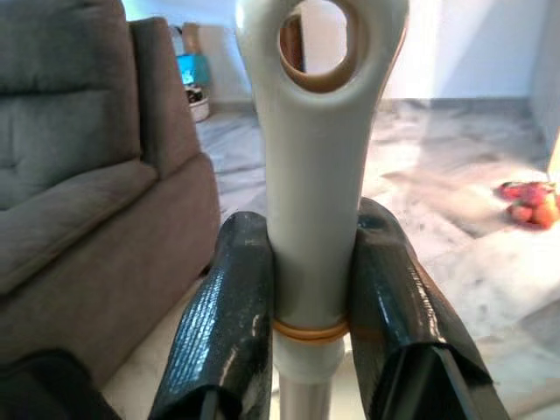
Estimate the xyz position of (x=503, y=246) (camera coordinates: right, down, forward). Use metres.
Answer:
(0.750, 0.127, 1.204)

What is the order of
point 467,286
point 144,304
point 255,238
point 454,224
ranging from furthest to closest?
1. point 454,224
2. point 467,286
3. point 144,304
4. point 255,238

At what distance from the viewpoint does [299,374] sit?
10.1cm

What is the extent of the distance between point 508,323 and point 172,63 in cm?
111.5

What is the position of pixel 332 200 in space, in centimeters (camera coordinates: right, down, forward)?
(1.0, -0.2, 7.1)

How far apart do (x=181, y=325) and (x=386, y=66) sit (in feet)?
0.19

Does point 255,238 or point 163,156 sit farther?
point 163,156

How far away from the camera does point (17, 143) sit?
0.89 meters

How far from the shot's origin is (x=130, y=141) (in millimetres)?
854

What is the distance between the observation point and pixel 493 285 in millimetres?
1066

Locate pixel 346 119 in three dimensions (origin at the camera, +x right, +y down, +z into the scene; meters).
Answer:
(0.011, -0.016, 0.063)

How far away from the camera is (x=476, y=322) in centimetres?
96.2

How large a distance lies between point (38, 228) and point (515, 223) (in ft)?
4.81

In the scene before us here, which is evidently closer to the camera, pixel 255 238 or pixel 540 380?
pixel 255 238

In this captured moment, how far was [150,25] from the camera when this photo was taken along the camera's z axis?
34.29 inches

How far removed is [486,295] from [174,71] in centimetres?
107.2

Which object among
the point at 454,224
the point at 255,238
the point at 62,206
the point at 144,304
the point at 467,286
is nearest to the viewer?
the point at 255,238

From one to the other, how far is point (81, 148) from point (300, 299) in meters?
0.88

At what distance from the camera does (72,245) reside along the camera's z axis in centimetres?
75.1

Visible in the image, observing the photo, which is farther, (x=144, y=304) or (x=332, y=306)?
(x=144, y=304)

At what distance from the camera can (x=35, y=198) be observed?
0.76 metres

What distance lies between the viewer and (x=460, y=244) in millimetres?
1242

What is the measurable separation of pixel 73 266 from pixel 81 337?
15.9 centimetres
